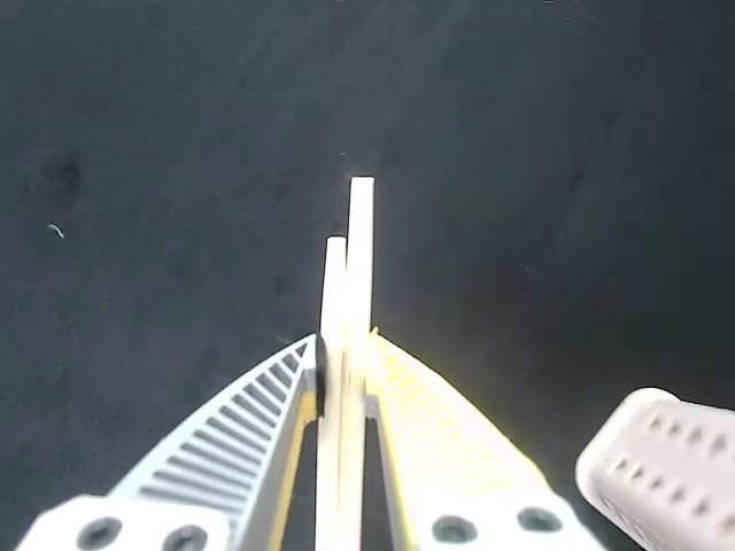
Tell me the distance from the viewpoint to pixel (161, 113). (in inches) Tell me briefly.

From where the picture was taken, pixel (161, 113) is about 12.2 inches away.

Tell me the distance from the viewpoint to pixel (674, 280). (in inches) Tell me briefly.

From where the picture was taken, pixel (674, 280) is about 11.5 inches away.

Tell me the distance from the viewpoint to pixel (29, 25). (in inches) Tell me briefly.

From where the picture was taken, pixel (29, 25) is about 12.5 inches away.

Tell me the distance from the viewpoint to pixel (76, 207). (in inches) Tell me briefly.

From where the picture was taken, pixel (76, 207) is about 12.1 inches away.

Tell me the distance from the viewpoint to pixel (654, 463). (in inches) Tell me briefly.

From where the picture was taken, pixel (654, 463) is about 9.4 inches away.

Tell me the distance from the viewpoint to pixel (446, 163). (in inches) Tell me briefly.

From where the picture was taken, pixel (446, 163) is about 11.9 inches away.

